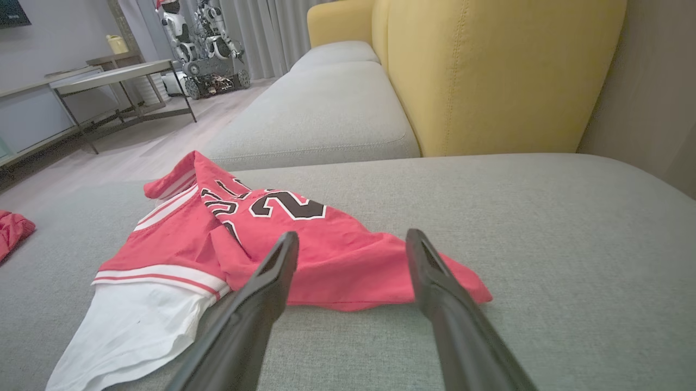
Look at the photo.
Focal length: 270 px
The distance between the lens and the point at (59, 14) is 2092 mm.
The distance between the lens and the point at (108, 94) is 2212 mm.
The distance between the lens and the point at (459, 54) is 462 mm.
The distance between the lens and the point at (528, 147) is 542 mm.
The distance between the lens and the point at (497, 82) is 470 mm.
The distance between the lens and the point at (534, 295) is 217 mm.
